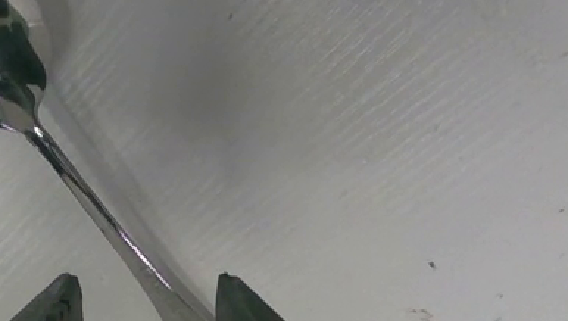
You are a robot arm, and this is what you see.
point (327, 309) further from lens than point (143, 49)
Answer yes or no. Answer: yes
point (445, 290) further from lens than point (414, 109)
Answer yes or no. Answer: yes
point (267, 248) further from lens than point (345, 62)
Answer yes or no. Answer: yes
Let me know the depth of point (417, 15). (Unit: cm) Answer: approx. 15.9 cm
